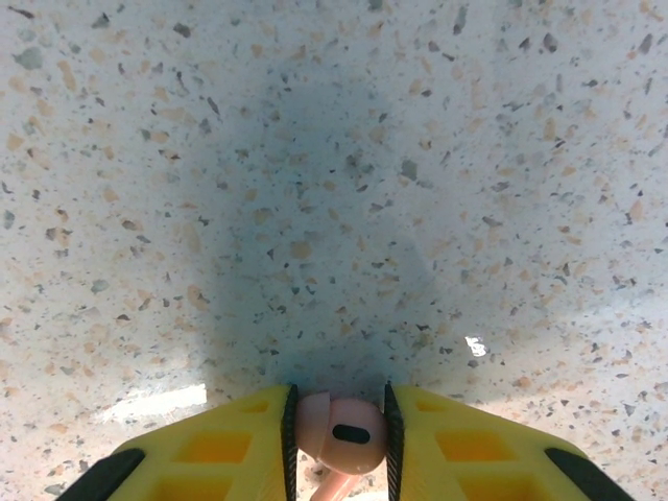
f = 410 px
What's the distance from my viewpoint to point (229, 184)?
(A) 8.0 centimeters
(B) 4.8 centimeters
(A) 8.0 centimeters
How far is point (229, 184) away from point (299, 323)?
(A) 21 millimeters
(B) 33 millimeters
(B) 33 millimeters
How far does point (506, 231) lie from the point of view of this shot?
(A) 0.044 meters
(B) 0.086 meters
(B) 0.086 meters
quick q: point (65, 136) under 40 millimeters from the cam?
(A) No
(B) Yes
(A) No
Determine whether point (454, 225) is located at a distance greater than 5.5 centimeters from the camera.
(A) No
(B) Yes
(B) Yes
